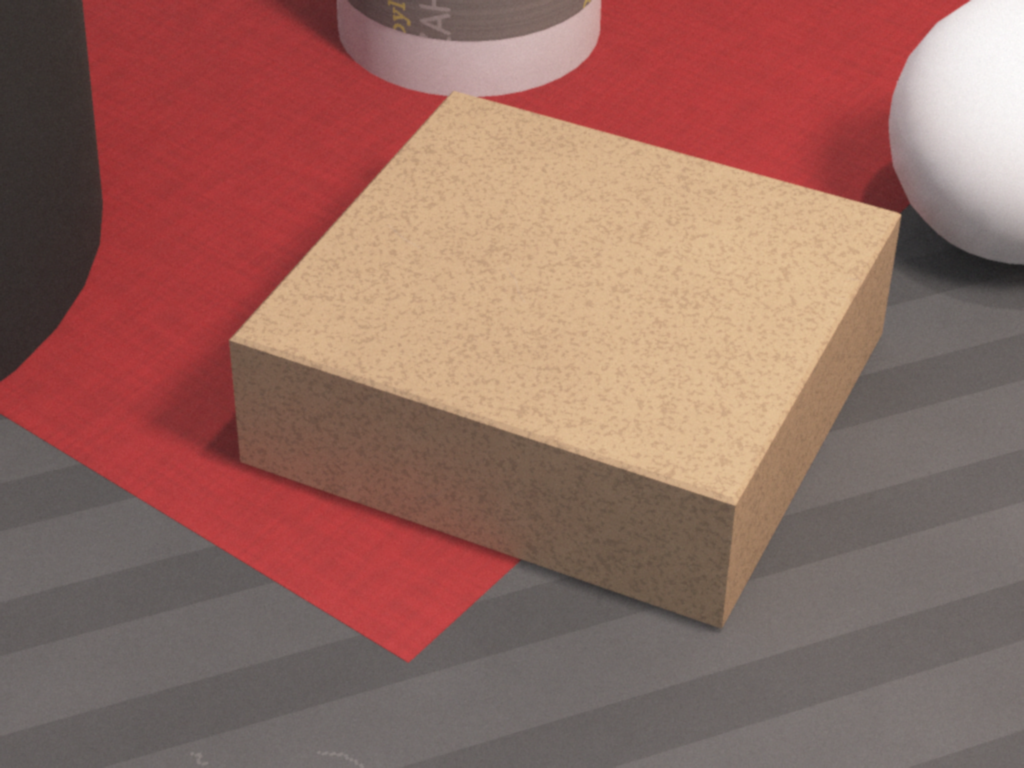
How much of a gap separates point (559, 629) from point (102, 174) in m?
0.167

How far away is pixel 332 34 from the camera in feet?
1.731

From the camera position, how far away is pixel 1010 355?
0.440 m

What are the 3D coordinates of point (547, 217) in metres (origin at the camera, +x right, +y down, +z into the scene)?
(0.007, -0.032, 0.420)

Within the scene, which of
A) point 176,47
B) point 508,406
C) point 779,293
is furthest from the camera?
point 176,47

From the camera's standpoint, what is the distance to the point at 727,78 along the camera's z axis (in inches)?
20.28

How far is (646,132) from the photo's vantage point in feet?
1.633

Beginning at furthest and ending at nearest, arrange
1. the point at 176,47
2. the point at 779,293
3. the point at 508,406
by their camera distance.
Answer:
1. the point at 176,47
2. the point at 779,293
3. the point at 508,406

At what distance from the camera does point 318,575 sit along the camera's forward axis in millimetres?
391

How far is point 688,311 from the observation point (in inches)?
15.71

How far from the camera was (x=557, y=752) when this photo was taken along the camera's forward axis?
0.362 m

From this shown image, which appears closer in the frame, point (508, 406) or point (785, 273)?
point (508, 406)

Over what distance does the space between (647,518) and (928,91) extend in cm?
11.9

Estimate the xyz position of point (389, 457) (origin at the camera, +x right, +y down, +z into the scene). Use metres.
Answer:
(-0.022, 0.013, 0.393)

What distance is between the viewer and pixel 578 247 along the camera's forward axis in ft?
1.356

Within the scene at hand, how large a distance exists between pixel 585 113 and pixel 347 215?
0.101m

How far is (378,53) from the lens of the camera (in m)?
0.509

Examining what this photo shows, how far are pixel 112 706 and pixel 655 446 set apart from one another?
0.333ft

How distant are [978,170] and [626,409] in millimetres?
100

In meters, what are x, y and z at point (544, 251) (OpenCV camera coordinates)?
(0.006, -0.025, 0.412)

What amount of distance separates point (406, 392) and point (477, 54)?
0.142 m

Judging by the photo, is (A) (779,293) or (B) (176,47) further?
(B) (176,47)
